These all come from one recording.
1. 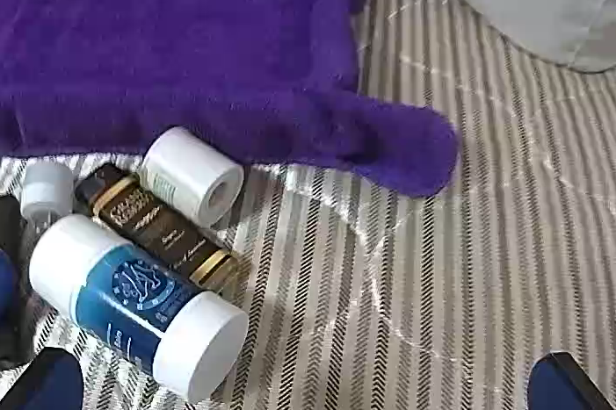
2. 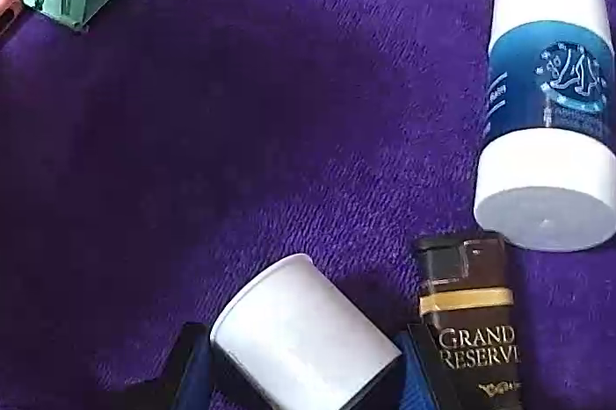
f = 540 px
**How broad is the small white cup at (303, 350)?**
33 millimetres

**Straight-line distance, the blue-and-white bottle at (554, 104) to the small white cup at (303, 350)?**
77 millimetres

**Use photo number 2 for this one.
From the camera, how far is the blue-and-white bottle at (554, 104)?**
112 millimetres

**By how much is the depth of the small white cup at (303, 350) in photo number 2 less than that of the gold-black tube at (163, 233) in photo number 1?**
104 millimetres

